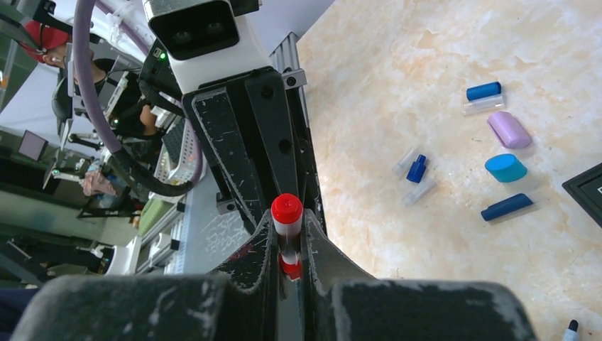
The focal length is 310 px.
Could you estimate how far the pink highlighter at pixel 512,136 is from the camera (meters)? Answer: Roughly 0.286 m.
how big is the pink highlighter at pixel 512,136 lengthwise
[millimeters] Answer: Roughly 43 mm.
